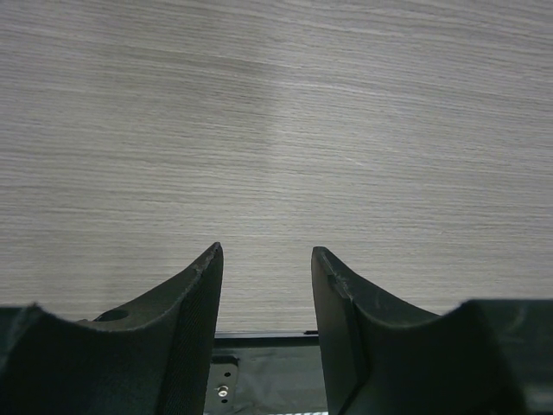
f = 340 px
the point at <349, 370> distance from viewpoint: 77 millimetres
the point at <485, 248> vs the point at <429, 28> nearer camera: the point at <429, 28>
the point at <287, 376> camera depth: 351 millimetres
the point at <287, 376> → the point at <485, 248> length: 234 millimetres
d(the point at <427, 49>, the point at <429, 28>): 13 millimetres
more distant: the point at <406, 191> or the point at <524, 249>: the point at <524, 249>
